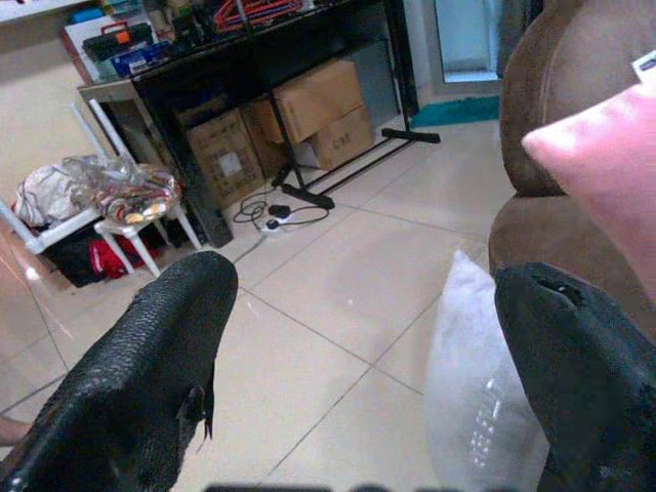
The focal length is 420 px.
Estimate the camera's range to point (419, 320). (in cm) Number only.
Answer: 107.5
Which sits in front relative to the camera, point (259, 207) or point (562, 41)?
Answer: point (562, 41)
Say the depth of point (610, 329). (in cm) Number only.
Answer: 6.8
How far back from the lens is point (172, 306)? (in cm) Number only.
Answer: 7.0
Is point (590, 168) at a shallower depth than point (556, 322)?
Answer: No.
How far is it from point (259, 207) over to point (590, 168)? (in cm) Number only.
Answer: 162.0
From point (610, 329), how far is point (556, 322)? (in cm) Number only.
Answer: 1.0
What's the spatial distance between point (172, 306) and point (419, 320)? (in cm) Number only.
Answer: 105.0
